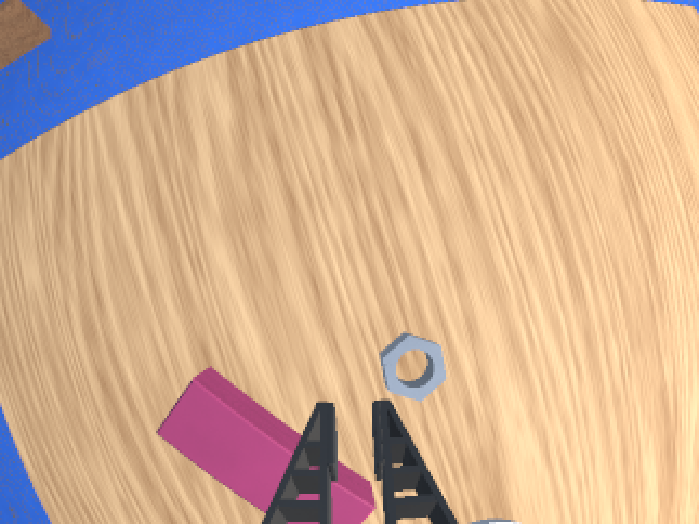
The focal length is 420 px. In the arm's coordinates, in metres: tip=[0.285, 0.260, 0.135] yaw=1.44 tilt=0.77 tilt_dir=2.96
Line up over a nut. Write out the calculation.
Nut: at (418, 384)
Where the gripper would land if lowered straight down: (343, 354)
Offset right in the picture ~ 0.040 m
Offset up in the picture ~ -0.017 m
Picture right, in the arm's axes = (cos(yaw), sin(yaw)) = (cos(1.44), sin(1.44)) = (0.130, 0.991)
Picture up, in the arm's axes = (-sin(yaw), cos(yaw)) = (-0.991, 0.130)
Move = offset right * picture right + offset up * picture up = 0.040 * (0.130, 0.991) + (-0.017) * (-0.991, 0.130) = (0.022, 0.037) m
Goal = tip + move = (0.285, 0.260) + (0.022, 0.037) = (0.307, 0.297) m
Length of the move = sqrt(0.022**2 + 0.037**2) = 0.043 m
Lined up before moving (within 0.02 m)? 0.043 >= 0.02, so no
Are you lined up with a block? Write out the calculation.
Block: at (254, 451)
Where the gripper would land if lowered straight down: (343, 354)
Offset right in the picture ~ -0.048 m
Offset up in the picture ~ -0.044 m
Picture right, in the arm's axes = (cos(yaw), sin(yaw)) = (cos(1.44), sin(1.44)) = (0.130, 0.991)
Picture up, in the arm's axes = (-sin(yaw), cos(yaw)) = (-0.991, 0.130)
Move = offset right * picture right + offset up * picture up = -0.048 * (0.130, 0.991) + (-0.044) * (-0.991, 0.130) = (0.037, -0.053) m
Goal = tip + move = (0.285, 0.260) + (0.037, -0.053) = (0.322, 0.207) m
Length of the move = sqrt(0.037**2 + (-0.053)**2) = 0.065 m
Lined up (within 0.02 m)? 0.065 >= 0.02, so no
